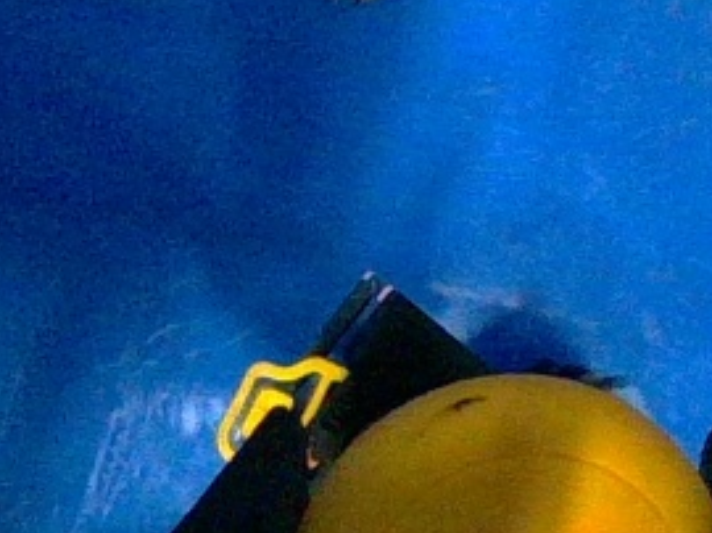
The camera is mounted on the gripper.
**i need the depth for the spot at pixel [694, 378]
Reply in plain English.**
The camera sees the spot at pixel [694, 378] at a depth of 19.8 centimetres.

**which one closer to camera, the spot at pixel [328, 25] or the spot at pixel [365, 526]? Reply in plain English.**
Of the spot at pixel [328, 25] and the spot at pixel [365, 526], the shallower in depth is the spot at pixel [365, 526].

**Compute the depth of the spot at pixel [367, 93] in camera coordinates. Reply in plain English.**
The z-distance from the camera to the spot at pixel [367, 93] is 18.4 centimetres.

**Would you say the spot at pixel [101, 59] lies more than 7 centimetres from where the camera is? Return a boolean.**
true

**Tell me the distance between the spot at pixel [694, 378] and the spot at pixel [367, 93]. Reply in plain English.**
The distance from the spot at pixel [694, 378] to the spot at pixel [367, 93] is 8.2 centimetres.

**What's the distance from my viewpoint to the spot at pixel [599, 323]? Reply in plain English.**
From where the picture was taken, the spot at pixel [599, 323] is about 19.4 centimetres away.

**What depth would a depth sensor at the camera report for the spot at pixel [117, 394]? Reply in plain English.**
The range from the camera to the spot at pixel [117, 394] is 18.2 centimetres.

